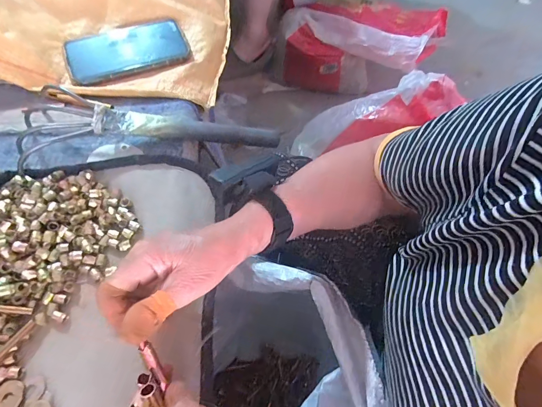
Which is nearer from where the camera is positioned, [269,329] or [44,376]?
[44,376]

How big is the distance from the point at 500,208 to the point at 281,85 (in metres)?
1.076

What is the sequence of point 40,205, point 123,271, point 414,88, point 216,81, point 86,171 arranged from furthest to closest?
point 414,88 > point 216,81 > point 86,171 > point 40,205 > point 123,271

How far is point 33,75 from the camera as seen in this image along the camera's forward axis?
1.408ft

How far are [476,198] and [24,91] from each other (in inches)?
20.97

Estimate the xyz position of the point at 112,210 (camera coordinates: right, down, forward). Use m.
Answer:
(-0.170, 0.007, 0.354)

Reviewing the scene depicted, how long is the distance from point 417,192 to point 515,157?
102 millimetres

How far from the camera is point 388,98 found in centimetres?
72.0

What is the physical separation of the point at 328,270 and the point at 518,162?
9.82 inches

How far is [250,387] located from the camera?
0.682 m

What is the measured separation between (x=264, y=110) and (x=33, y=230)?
2.921 feet

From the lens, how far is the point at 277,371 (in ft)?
2.306

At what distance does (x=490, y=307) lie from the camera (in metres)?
0.223

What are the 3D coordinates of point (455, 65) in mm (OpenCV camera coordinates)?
(753, -563, 1347)

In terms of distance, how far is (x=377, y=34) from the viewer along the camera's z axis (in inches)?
38.28

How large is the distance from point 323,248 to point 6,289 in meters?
0.326

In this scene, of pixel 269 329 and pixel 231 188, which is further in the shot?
pixel 269 329

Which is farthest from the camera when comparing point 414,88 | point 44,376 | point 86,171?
point 414,88

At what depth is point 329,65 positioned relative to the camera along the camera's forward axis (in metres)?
1.074

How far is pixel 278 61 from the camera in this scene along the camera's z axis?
111.9 cm

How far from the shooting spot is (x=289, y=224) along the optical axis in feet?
1.034

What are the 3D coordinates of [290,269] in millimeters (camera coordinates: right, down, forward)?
(26, 85, 425)

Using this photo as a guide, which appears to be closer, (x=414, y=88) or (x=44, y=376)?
(x=44, y=376)
